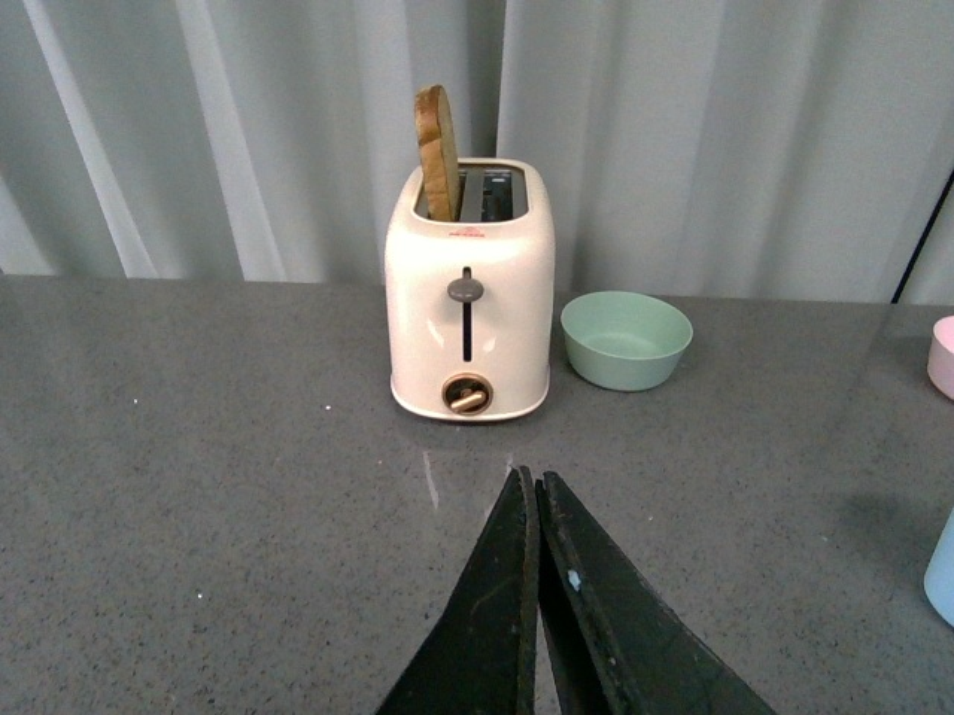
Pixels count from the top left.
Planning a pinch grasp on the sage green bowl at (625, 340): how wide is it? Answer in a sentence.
In reality, the sage green bowl at (625, 340) is 4 in wide.
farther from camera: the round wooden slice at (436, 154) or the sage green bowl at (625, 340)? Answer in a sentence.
From the camera's viewpoint, the farther of the round wooden slice at (436, 154) and the sage green bowl at (625, 340) is the sage green bowl.
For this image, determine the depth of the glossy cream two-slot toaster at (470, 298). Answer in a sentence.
Seen from the camera, the glossy cream two-slot toaster at (470, 298) lies at a depth of 15 in.
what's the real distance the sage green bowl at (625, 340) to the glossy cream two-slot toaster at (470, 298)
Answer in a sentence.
Between the sage green bowl at (625, 340) and the glossy cream two-slot toaster at (470, 298), the distance is 10 in.
